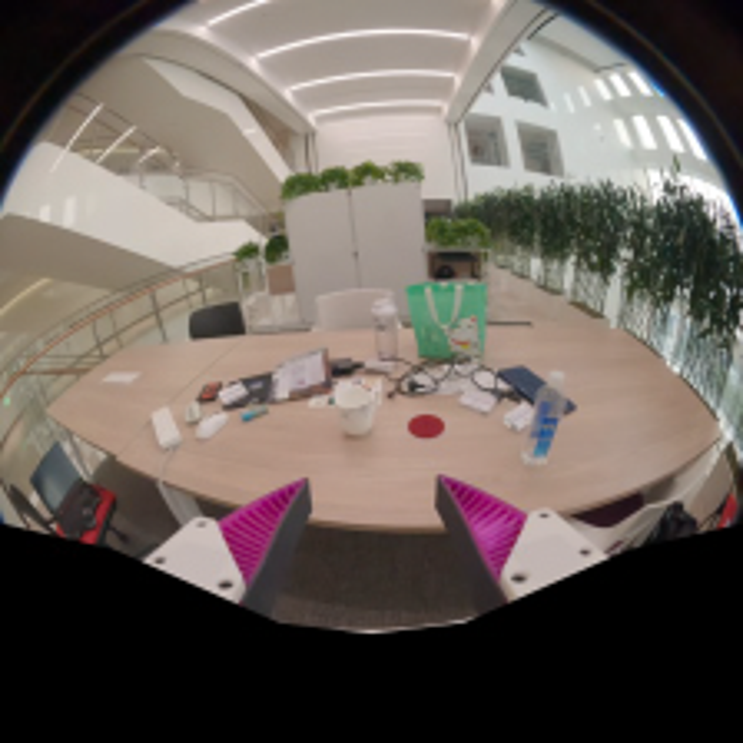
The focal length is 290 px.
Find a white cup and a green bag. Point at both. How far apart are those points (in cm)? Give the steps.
White cup: at (356, 406), depth ≈ 63.6 cm
Green bag: at (449, 320), depth ≈ 92.9 cm
Offset in the image plane ≈ 37.9 cm
Depth offset = 92.9 - 63.6 = 29.3 cm
Distance = sqrt(offset in the image plane^2 + depth offset^2) = sqrt(37.9^2 + 29.3^2) = 47.9 cm
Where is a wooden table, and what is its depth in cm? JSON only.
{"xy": [383, 482], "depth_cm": 55.0}
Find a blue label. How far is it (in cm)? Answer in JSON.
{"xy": [545, 422], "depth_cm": 47.5}
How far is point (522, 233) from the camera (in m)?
3.650
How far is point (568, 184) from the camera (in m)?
2.158
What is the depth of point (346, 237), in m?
2.996
